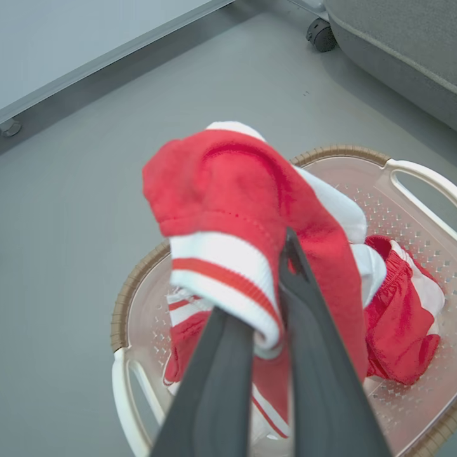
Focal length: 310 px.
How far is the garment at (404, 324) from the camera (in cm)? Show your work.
Real size ≈ 12.7 cm
Edge pixels: (404, 383), (405, 250)
Size in the image = √((405 - 404)² + (383 - 250)²) = 133 px
Depth = focal length × real size / size in the image = 310 × 12.7 / 133 = 29.6 cm
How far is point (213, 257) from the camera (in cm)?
7.6
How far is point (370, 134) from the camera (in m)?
0.516
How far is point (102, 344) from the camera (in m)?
0.402
